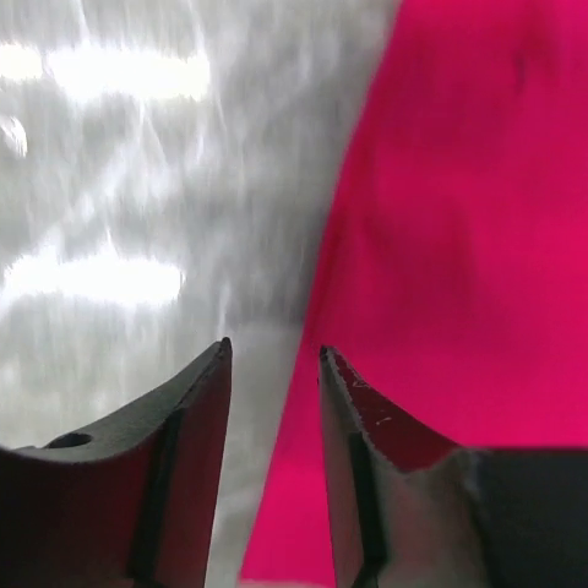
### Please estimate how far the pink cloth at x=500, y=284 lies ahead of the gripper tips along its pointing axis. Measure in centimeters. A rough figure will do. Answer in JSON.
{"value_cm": 4}

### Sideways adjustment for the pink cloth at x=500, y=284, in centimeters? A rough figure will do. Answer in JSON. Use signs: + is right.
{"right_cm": 8}

